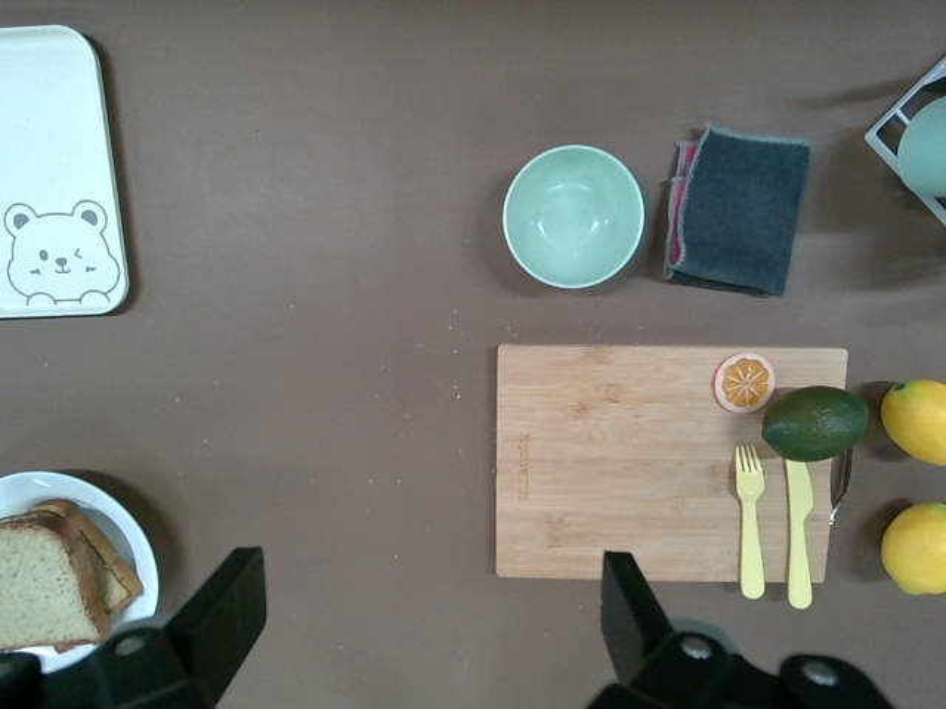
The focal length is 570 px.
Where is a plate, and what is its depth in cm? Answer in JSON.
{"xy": [89, 510], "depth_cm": 58.4}
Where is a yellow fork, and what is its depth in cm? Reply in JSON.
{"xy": [753, 517], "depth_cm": 55.6}
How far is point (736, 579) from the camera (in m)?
0.571
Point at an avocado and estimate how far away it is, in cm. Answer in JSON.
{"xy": [813, 423], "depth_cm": 48.6}
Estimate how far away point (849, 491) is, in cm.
56.6
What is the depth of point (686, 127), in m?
0.525
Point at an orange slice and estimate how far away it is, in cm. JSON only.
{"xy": [742, 381], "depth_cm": 53.8}
